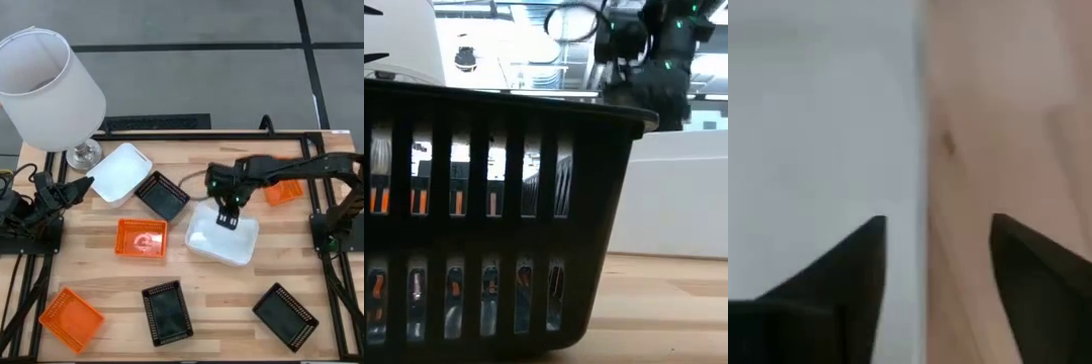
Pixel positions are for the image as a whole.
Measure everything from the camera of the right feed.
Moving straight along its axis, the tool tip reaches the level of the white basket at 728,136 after 0.118 m.
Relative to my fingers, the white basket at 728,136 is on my left.
